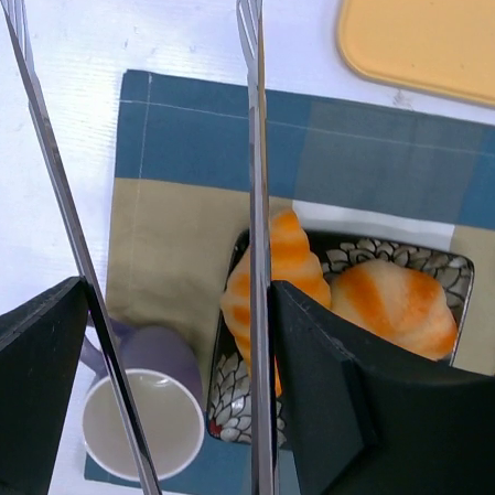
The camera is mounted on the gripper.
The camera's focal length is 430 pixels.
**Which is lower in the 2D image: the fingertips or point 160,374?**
Point 160,374

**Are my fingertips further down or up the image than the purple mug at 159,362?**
Up

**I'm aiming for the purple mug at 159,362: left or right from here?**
Left

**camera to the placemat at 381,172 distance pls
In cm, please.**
34.0 cm

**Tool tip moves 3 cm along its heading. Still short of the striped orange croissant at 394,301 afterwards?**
Yes

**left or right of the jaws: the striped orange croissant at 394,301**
Right

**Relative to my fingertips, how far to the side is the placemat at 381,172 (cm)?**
Right by 15.3 cm

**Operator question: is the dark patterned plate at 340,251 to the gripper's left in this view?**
No

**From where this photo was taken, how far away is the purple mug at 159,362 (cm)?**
28.8 cm

